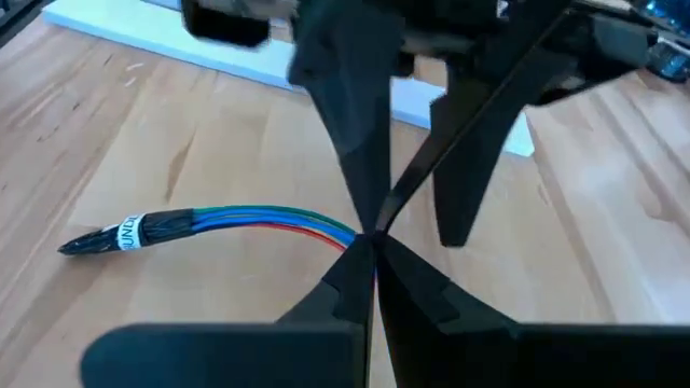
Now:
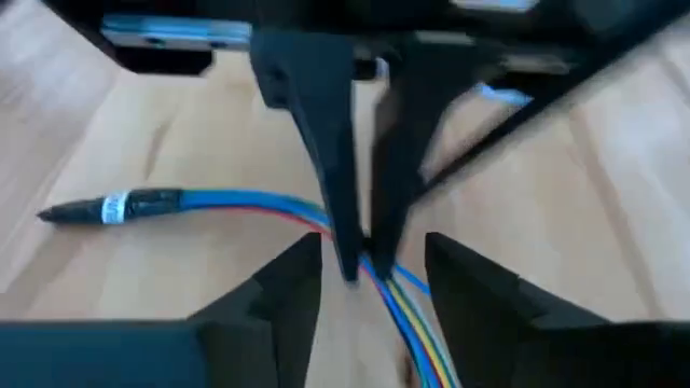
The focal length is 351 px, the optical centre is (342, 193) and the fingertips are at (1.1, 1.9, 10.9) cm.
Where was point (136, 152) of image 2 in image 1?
[155, 178]
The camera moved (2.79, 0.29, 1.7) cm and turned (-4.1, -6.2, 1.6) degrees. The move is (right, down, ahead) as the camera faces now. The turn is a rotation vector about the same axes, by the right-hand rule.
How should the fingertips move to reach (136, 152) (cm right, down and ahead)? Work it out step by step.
Same point in image 1: (155, 178)
Lens distortion: small
With the camera's turn undone = (155, 178) rotated by (4.1, 6.2, -1.6) degrees = (200, 159)
Parallax in x = 200 - 136 = 64 px
Pixels from centre = 200 - 342 = -142 px
Depth = (focal length * move right - pixels from centre * move ahead) / parallax = (351 * 2.79 - (-142) * 1.7) / 64 = (979.29 - (-241.4)) / 64 = 1220.69 / 64 = 19.1 cm
Right of the camera = (x - centre x) * depth / focal length = (136 - 342) * 19.1 / 351 = -11.2 cm
Down from the camera = (y - centre y) * depth / focal length = (152 - 193) * 19.1 / 351 = -2.2 cm
Offset = (right, down, depth) - fingertips = (-11.2, -2.2, 19.1) - (1.1, 1.9, 10.9) = (-12.3, -4.1, 8.2) cm
Is that point where the fingertips would close? no
